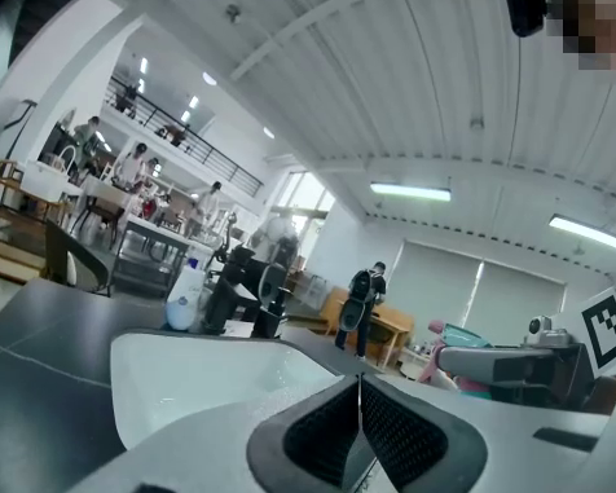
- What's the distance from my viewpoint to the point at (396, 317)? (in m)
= 3.31
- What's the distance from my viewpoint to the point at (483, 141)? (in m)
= 1.46
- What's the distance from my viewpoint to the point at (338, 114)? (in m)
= 2.32
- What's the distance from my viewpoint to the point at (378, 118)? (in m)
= 2.06
